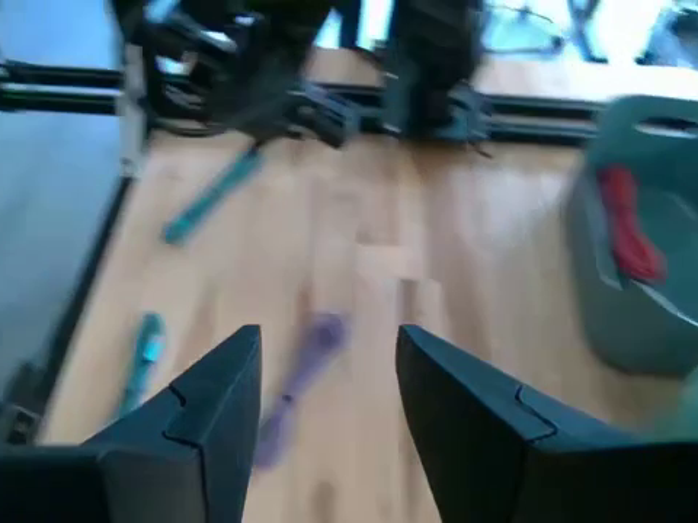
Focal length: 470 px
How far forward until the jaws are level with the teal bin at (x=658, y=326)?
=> 23.1 cm ahead.
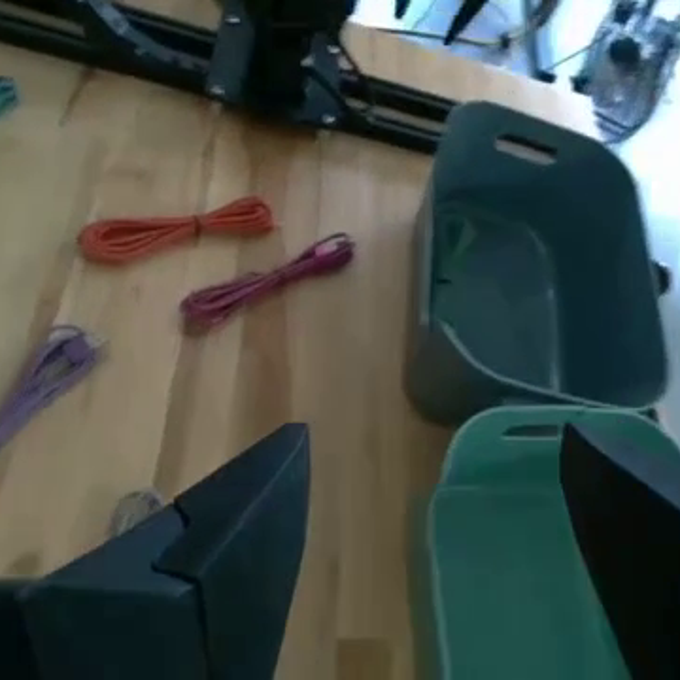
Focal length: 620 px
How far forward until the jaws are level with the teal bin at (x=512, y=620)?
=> 25.5 cm ahead.
